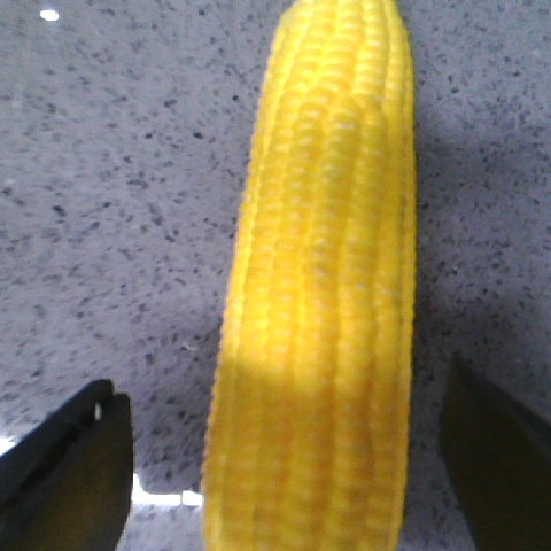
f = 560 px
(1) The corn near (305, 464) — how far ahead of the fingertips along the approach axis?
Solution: 0.6 centimeters
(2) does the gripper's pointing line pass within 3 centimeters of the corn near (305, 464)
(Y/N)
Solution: Y
